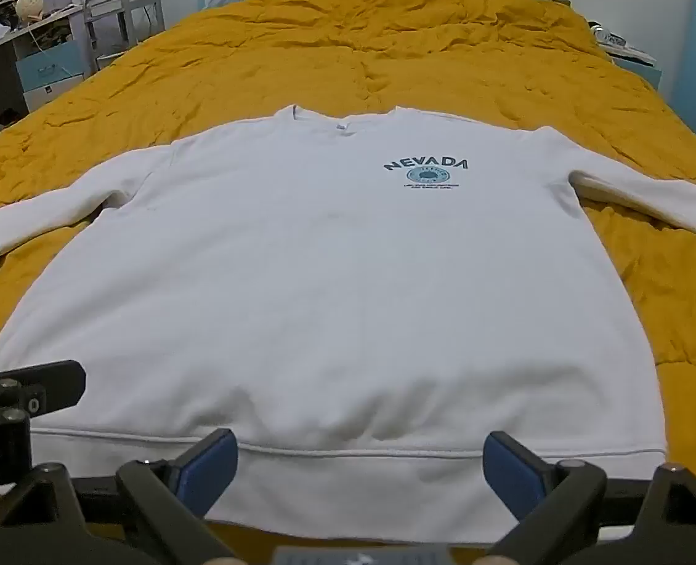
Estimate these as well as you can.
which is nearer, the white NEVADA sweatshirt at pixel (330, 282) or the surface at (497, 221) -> The white NEVADA sweatshirt at pixel (330, 282) is closest.
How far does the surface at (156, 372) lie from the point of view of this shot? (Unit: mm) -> Somewhere near 266 mm.
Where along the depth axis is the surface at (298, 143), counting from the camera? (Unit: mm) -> Estimated at 583 mm.
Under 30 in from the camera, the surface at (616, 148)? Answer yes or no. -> Yes.
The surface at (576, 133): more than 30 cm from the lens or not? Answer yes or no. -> Yes.
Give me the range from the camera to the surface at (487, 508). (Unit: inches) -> Its depth is about 8.2 in.
